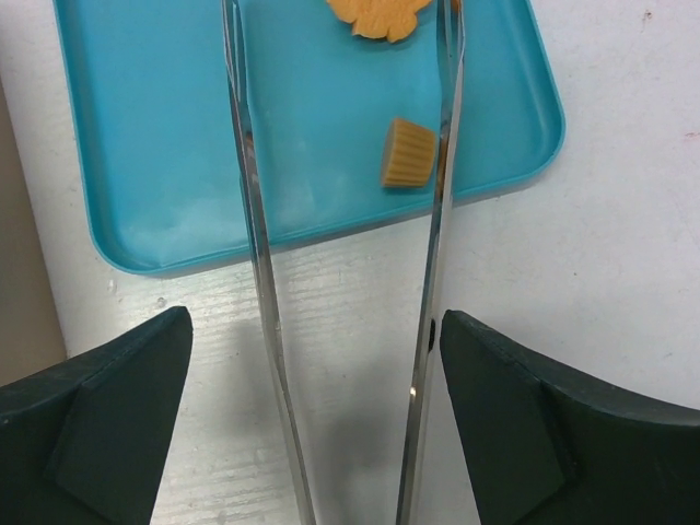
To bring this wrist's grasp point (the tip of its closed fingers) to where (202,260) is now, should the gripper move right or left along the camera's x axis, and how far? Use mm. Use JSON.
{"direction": "left", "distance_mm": 46}

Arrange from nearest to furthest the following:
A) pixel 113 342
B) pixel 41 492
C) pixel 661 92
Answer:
pixel 41 492 → pixel 113 342 → pixel 661 92

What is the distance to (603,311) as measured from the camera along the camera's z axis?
18.0 centimetres

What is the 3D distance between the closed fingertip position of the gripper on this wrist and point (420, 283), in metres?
0.051

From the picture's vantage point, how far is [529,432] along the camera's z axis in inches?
3.53

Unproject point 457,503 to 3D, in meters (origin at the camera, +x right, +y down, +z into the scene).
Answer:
(0.038, 0.086, 0.170)

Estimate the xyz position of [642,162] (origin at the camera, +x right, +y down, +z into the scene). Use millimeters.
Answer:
(113, -39, 189)

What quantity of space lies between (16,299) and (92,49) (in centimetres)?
11.2

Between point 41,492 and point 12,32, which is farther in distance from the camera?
point 12,32

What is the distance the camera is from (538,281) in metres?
0.182

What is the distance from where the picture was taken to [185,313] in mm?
143

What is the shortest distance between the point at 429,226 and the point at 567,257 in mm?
53

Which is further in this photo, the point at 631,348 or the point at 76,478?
the point at 631,348

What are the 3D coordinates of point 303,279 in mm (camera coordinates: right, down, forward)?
(-18, 7, 183)

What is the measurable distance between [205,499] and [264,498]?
0.022 meters

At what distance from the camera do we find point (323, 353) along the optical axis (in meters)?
0.178

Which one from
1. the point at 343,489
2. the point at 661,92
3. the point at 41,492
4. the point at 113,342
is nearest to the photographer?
the point at 41,492

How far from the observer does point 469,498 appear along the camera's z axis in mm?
170

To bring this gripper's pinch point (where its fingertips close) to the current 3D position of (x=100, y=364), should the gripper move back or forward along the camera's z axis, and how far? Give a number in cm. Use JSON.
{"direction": "back", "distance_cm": 5.5}

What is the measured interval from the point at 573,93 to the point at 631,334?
9.6 cm

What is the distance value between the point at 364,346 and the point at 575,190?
101 millimetres

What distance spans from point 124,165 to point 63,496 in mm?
148

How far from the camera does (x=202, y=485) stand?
0.562 ft

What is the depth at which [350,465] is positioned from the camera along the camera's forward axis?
17.2 centimetres

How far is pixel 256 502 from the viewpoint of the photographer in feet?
0.558

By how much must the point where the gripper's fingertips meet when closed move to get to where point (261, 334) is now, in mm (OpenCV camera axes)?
(-23, 9, 31)

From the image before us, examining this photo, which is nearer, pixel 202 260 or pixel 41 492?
pixel 41 492
